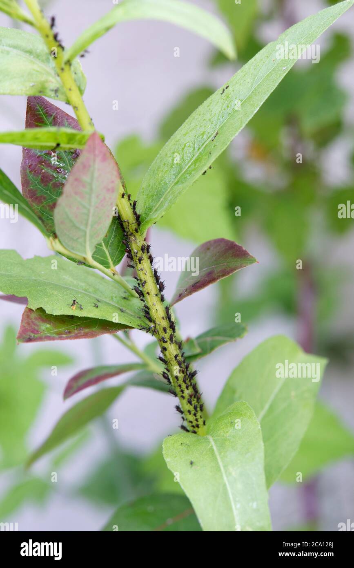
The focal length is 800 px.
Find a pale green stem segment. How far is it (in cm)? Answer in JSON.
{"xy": [159, 317], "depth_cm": 19.0}
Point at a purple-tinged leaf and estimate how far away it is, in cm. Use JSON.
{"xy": [55, 176], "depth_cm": 18.8}
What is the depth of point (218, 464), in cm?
17.5
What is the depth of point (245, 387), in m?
0.234
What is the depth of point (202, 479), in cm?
17.1
